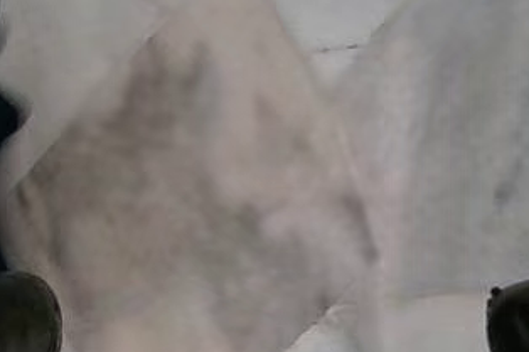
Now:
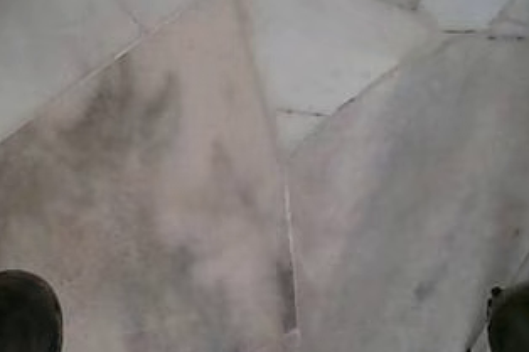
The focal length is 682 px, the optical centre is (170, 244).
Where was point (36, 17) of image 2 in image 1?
[59, 23]
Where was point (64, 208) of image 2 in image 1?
[122, 195]
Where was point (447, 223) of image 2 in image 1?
[511, 120]
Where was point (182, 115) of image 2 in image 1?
[219, 79]
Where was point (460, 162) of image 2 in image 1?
[510, 57]
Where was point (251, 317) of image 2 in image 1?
[331, 260]
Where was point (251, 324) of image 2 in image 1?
[333, 266]
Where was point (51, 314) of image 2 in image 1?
on the gripper
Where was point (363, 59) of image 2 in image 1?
out of view
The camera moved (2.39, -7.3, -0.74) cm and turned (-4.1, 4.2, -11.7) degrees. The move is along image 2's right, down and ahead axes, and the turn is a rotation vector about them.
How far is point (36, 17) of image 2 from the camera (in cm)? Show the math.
In image 1: (59, 23)
Lens distortion: small
Without the rotation = (59, 23) rotated by (4.1, -4.2, 11.7) degrees = (58, -59)
Disparity in y = -59 - 17 = -76 px
Pixels from centre = -59 - 244 = -303 px
Depth = (focal length · move down - pixels from centre · move ahead) / disparity = (682 · (-7.3) - (-303) · (-0.74)) / (-76) = (-4978.6 - 224.22) / (-76) = -5202.82 / (-76) = 68.5 cm
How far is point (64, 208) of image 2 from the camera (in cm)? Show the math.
In image 1: (122, 195)
Lens distortion: small
Without the rotation = (122, 195) rotated by (4.1, -4.2, 11.7) degrees = (87, 131)
Disparity in y = 131 - 208 = -77 px
Pixels from centre = 131 - 244 = -113 px
Depth = (focal length · move down - pixels from centre · move ahead) / disparity = (682 · (-7.3) - (-113) · (-0.74)) / (-77) = (-4978.6 - 83.62) / (-77) = -5062.22 / (-77) = 65.7 cm
